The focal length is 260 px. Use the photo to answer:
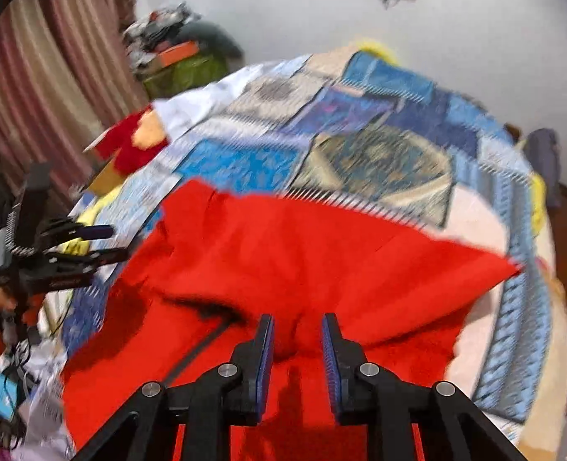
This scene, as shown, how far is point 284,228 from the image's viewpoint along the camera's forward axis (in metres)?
0.306

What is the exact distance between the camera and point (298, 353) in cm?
20.3

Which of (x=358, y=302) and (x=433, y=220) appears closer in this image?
(x=358, y=302)

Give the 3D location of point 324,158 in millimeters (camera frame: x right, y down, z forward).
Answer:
(66, -120, 410)

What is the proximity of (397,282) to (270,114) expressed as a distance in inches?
20.58

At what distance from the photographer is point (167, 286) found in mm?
263

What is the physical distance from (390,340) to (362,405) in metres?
0.161

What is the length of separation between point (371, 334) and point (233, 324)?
5.17 inches

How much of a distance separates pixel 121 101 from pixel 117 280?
1.728m

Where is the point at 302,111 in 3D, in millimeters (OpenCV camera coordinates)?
(44, -298, 589)

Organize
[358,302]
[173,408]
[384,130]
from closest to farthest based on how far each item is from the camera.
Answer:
[173,408]
[358,302]
[384,130]

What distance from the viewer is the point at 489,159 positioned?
0.365m

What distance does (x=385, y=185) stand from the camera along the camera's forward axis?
34.1cm

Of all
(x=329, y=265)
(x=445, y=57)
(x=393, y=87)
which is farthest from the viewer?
(x=445, y=57)

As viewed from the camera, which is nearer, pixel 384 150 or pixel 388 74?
pixel 384 150

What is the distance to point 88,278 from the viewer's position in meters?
0.204

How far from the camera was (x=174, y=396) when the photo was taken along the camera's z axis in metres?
0.064

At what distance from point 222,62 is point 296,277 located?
1.882 metres

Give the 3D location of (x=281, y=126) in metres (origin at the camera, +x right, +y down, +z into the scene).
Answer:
(-0.007, -0.243, 0.561)

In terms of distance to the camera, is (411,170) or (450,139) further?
(450,139)

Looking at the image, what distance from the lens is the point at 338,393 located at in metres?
0.067

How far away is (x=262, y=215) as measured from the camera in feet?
1.116

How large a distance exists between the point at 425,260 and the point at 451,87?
144.1 centimetres
